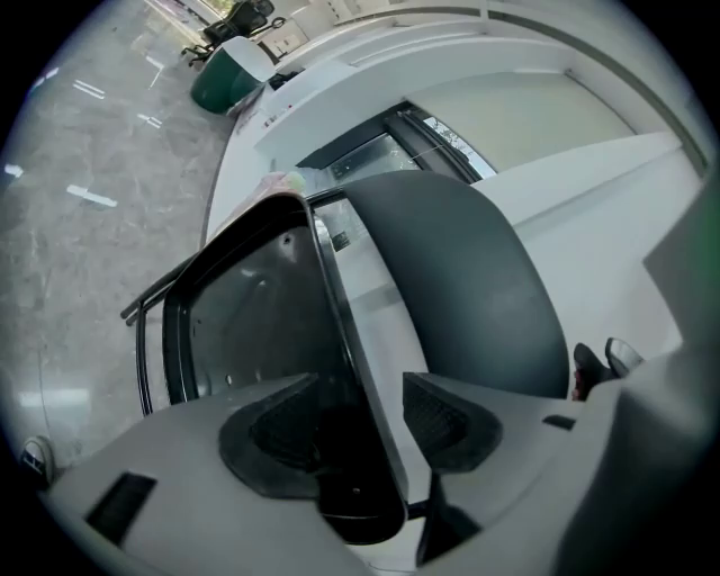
Is point x=395, y=334 nearer the camera than point x=406, y=258, or is it the reverse?
=> Point x=406, y=258.
closer to camera: point x=284, y=298 or point x=509, y=266?
=> Point x=284, y=298.
What's the camera's distance to point x=475, y=225? No need to be exact.
=> Approximately 19 cm.
Looking at this photo, what's the depth of point x=460, y=161? No need to be exact.
=> Approximately 49 cm.
What distance is there between point x=284, y=298 and point x=475, y=225? No need to be exact.
=> Approximately 23 cm.
I want to know how far point x=325, y=367 is from the camera. No need to be exact.
=> Approximately 11 cm.
Give the 3D distance separating point x=325, y=367 and point x=395, y=334. No need to be exact.
=> Approximately 20 cm.
